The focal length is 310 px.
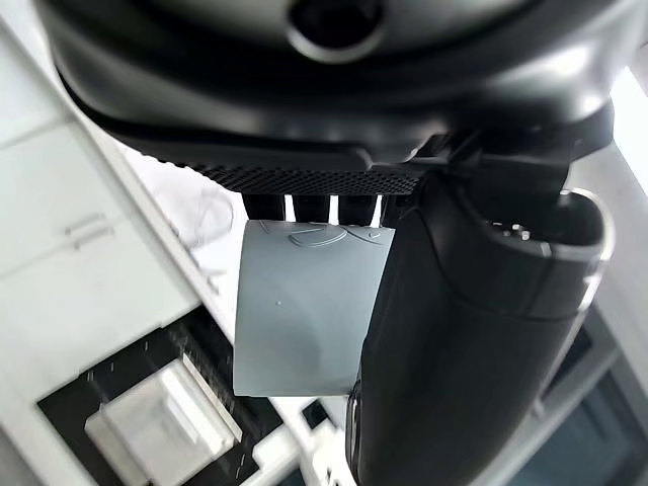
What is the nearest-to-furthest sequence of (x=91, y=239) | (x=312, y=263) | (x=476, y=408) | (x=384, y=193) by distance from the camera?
(x=476, y=408) → (x=384, y=193) → (x=312, y=263) → (x=91, y=239)

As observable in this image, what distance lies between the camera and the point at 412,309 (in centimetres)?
6.5

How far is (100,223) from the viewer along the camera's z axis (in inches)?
42.16

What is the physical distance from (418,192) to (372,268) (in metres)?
0.05

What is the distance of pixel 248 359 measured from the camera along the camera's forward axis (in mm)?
110

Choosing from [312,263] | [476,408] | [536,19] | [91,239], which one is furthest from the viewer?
[91,239]

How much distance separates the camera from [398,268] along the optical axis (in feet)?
0.22

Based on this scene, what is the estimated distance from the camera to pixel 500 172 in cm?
5.3

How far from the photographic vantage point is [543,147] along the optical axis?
5.1cm

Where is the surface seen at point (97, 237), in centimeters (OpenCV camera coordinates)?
(-82.7, -6.7, 106.1)

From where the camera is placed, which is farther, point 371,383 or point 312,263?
point 312,263

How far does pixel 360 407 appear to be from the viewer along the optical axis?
9.1 centimetres

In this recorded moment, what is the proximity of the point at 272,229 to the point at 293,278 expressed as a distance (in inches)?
0.78

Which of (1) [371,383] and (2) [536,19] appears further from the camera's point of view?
(1) [371,383]

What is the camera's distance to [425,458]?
0.07 meters

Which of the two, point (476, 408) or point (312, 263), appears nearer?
point (476, 408)

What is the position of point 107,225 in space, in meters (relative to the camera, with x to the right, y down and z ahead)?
(-0.804, -0.110, 1.077)

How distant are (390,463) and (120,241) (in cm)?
127.2

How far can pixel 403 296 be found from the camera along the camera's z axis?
2.62 inches

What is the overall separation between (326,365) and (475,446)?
0.177ft

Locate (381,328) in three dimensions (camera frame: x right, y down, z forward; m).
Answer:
(0.010, 0.018, 0.076)

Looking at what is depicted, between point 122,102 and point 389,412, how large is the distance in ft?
0.27

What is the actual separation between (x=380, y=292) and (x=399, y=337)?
1.3 cm
